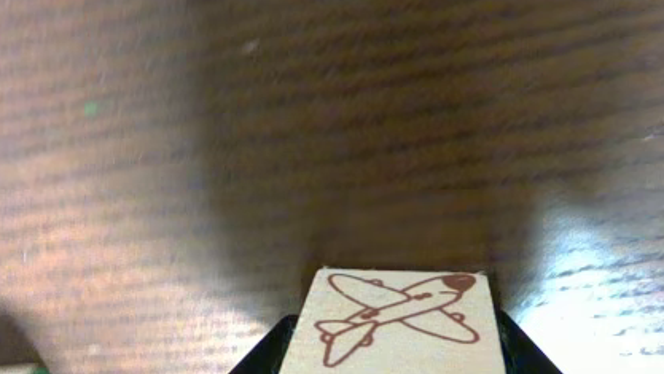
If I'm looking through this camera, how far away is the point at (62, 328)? 4.4 inches
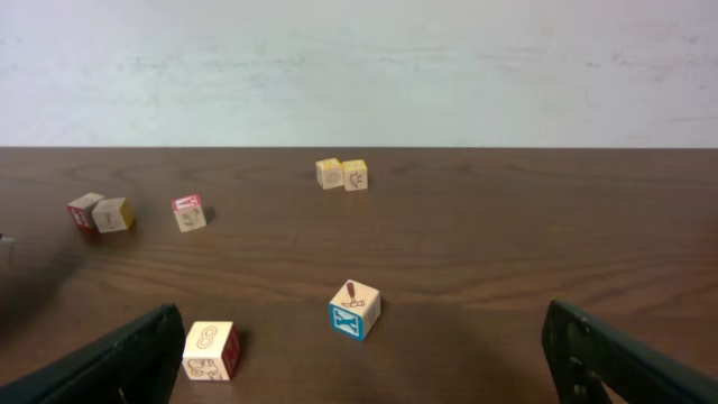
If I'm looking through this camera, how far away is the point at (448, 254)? 14.6 inches
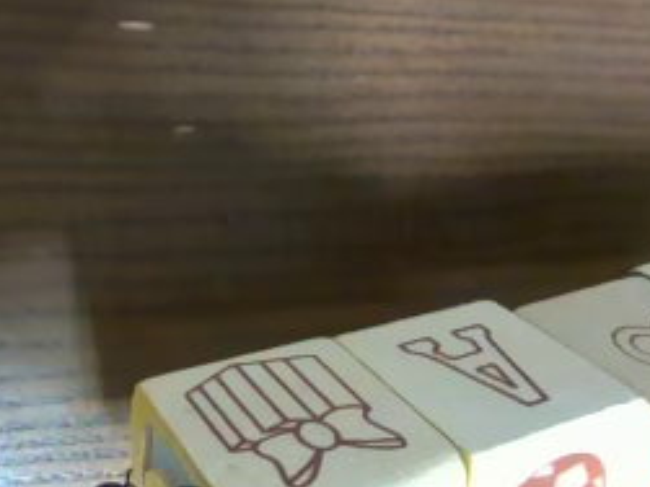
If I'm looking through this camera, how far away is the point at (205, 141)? 5.4 inches
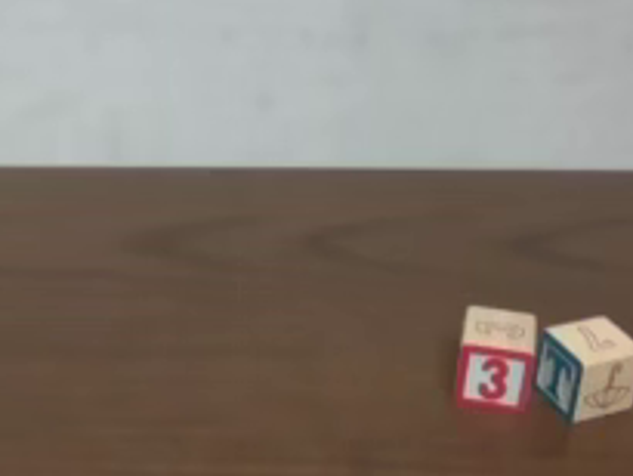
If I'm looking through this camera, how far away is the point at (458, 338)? 18.0 inches
